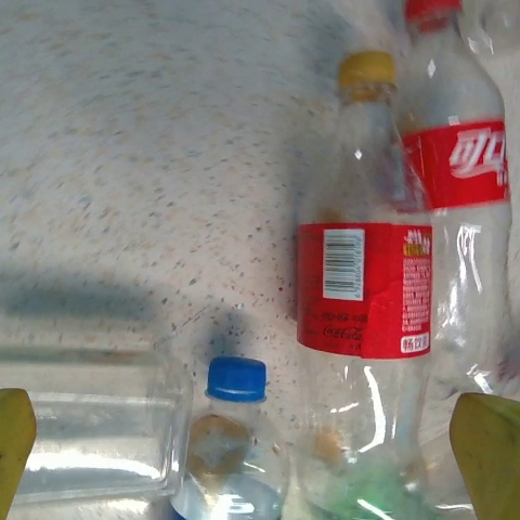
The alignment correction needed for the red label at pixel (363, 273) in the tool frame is 0.057 m right and 0.023 m down.
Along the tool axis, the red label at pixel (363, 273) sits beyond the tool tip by 0.107 m.
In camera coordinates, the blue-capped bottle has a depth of 0.217 m.
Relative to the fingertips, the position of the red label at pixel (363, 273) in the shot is higher.
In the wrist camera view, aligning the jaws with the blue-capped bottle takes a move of 0.001 m left and 0.120 m down.
